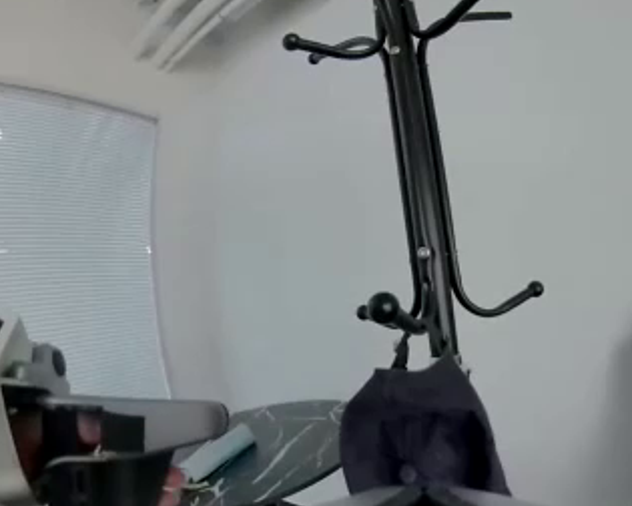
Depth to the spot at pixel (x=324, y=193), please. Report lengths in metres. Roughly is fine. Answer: approx. 1.26 m
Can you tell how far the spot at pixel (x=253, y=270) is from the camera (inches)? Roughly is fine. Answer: approx. 59 in
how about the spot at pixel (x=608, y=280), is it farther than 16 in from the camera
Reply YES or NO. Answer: YES
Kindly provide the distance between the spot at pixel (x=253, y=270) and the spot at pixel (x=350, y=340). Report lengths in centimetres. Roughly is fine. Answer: approx. 62 cm
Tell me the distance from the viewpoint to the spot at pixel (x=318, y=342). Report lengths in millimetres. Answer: approx. 1198 mm
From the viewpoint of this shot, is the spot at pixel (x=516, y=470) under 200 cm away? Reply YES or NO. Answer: YES
